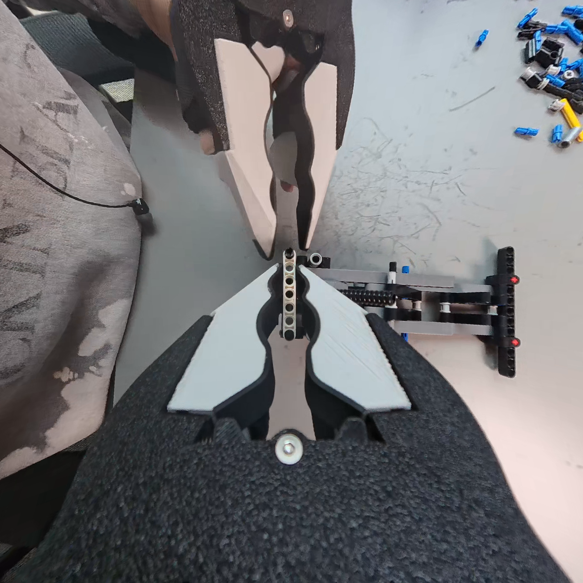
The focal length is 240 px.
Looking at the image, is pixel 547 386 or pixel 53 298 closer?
pixel 53 298

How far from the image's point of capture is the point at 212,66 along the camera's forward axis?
103 mm

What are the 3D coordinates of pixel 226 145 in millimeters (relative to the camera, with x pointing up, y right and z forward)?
(69, -31, 116)

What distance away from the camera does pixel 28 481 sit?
280 mm

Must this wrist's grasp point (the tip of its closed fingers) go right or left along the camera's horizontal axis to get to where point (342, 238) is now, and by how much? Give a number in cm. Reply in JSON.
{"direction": "right", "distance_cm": 4.5}

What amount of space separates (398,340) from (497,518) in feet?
0.153

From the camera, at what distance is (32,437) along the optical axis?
0.193 metres

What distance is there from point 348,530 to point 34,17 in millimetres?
587

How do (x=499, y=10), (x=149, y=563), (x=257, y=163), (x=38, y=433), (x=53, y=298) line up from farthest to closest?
(x=499, y=10) > (x=38, y=433) > (x=53, y=298) > (x=257, y=163) > (x=149, y=563)

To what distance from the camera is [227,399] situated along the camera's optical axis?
65 mm

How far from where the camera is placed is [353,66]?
0.140 meters

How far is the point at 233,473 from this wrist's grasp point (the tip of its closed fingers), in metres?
0.117

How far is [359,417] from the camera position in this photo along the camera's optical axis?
0.063 meters

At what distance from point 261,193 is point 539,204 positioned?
0.241 metres

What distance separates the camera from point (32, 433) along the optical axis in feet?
0.632

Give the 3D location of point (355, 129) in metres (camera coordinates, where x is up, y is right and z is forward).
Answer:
(0.147, 0.058, 0.222)

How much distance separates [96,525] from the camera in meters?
0.041

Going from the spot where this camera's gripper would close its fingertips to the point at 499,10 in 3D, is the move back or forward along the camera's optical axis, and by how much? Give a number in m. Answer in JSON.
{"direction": "forward", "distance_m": 0.069}

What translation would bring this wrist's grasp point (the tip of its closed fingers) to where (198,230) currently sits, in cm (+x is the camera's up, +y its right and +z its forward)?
(4.1, -8.5, 7.0)

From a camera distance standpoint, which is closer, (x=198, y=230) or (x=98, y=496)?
(x=98, y=496)

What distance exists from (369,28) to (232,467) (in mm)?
343

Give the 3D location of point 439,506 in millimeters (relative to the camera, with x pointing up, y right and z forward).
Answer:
(-39, 27, 44)

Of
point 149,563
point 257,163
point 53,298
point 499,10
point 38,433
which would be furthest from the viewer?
point 499,10

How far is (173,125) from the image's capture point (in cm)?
23.1

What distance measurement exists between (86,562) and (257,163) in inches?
5.51

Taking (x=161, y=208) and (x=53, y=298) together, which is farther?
(x=161, y=208)

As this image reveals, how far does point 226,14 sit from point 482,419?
30.0cm
